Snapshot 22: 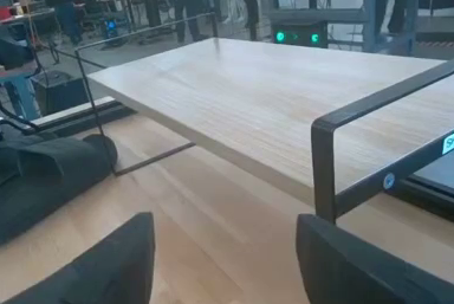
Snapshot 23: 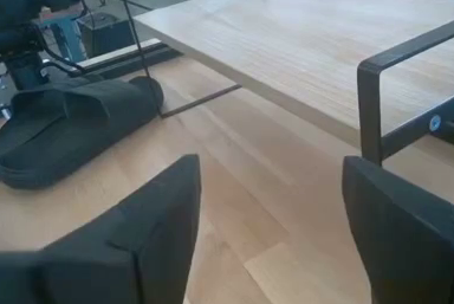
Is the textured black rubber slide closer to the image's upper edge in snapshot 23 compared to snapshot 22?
yes
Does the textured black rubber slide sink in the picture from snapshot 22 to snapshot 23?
no
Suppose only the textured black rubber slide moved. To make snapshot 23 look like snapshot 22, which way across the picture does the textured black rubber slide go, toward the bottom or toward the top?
toward the bottom
